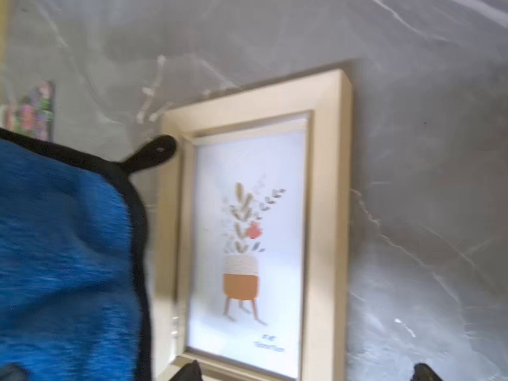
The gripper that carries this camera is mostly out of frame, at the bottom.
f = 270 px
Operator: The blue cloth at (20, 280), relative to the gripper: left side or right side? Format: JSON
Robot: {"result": "left"}
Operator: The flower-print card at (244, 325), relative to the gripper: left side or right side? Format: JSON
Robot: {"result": "left"}
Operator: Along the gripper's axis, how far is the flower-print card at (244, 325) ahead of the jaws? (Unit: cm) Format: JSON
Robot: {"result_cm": 7.9}
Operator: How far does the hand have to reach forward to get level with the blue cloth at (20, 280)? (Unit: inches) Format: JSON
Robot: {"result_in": 1.2}
